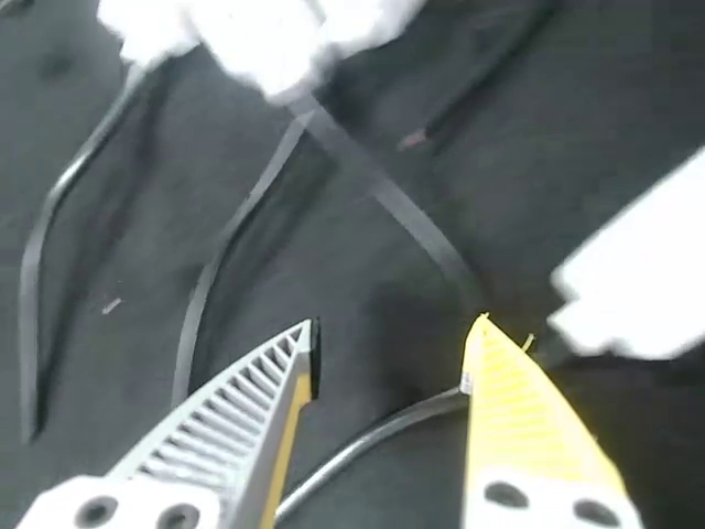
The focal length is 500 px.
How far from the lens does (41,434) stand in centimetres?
17.4

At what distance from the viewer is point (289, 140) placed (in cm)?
16.2

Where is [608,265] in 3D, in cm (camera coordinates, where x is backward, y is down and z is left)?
(-12.0, 0.2, -6.4)

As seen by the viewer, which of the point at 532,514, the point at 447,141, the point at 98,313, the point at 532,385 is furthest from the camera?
the point at 98,313

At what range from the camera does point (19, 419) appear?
0.583 ft

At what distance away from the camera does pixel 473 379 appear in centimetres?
10.8

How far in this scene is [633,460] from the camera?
4.93 inches

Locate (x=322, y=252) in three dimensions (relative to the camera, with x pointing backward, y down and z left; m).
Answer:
(-0.154, -0.002, 0.006)

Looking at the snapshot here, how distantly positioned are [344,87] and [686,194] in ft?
0.322

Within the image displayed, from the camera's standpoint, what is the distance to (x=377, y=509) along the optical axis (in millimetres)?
140

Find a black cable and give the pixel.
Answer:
[364, 442]

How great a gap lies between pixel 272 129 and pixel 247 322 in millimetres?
63

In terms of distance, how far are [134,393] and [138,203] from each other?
0.065m

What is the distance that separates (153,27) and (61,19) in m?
0.066

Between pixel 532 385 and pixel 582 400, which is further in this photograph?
pixel 582 400

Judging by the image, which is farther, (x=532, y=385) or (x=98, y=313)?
(x=98, y=313)

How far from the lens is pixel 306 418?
0.490 feet

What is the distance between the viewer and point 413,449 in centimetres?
14.0
